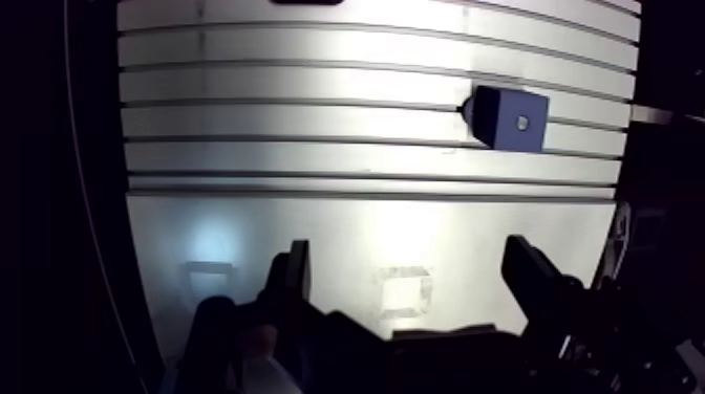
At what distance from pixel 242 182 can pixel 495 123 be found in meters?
0.343

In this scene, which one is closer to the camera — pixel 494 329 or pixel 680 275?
pixel 494 329

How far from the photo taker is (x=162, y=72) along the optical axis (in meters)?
0.480

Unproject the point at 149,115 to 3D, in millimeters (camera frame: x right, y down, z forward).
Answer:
(-257, -117, 500)

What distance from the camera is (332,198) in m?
0.548

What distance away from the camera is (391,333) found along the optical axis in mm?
637

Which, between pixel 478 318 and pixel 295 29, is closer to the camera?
pixel 295 29

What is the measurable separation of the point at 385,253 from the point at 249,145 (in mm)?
246

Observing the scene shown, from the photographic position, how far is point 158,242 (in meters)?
0.554

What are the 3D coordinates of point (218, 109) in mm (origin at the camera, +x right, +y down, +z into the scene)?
(-155, -120, 504)

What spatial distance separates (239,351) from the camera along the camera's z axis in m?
0.118

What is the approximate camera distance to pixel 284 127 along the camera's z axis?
0.520 meters

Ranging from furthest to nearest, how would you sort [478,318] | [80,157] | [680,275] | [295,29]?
[680,275], [478,318], [80,157], [295,29]

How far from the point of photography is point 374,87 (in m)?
0.507

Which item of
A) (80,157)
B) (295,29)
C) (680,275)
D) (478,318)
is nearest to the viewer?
(295,29)

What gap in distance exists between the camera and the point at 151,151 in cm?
51.8

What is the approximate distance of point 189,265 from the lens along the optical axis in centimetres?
57.0

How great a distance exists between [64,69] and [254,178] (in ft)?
1.065

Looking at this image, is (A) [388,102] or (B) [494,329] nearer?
(A) [388,102]

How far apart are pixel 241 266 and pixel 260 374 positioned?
8.73 inches

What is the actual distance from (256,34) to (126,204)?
31.0cm

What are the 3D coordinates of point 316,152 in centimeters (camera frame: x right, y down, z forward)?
(-2.8, -6.5, 53.5)

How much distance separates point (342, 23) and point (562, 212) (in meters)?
0.446
